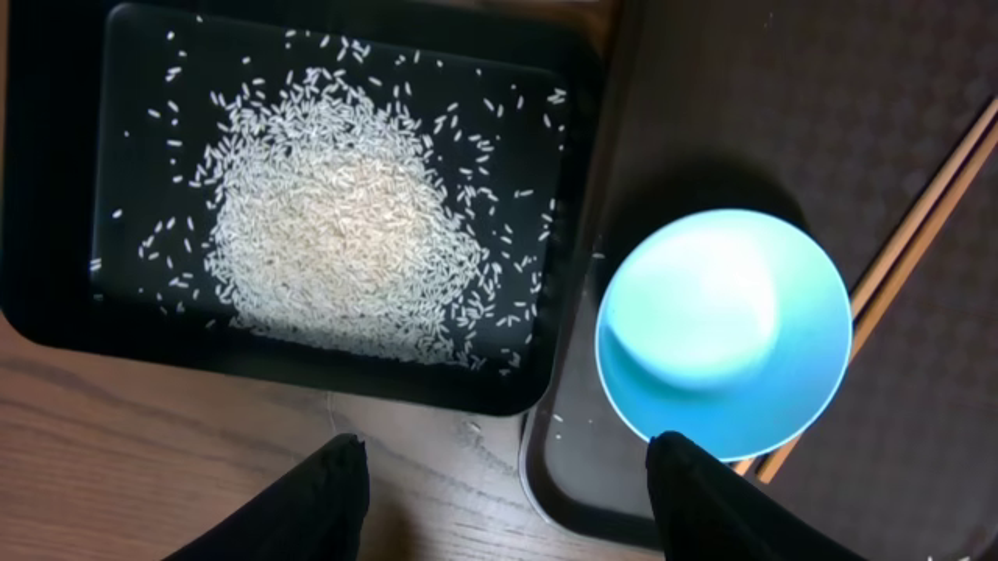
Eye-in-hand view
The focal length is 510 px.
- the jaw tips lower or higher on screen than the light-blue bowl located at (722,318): lower
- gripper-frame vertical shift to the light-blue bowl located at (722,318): down: 6.9 cm
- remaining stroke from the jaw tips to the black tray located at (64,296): 16.5 cm
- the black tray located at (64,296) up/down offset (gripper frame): down: 5.3 cm
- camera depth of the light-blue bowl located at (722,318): 27.8 cm
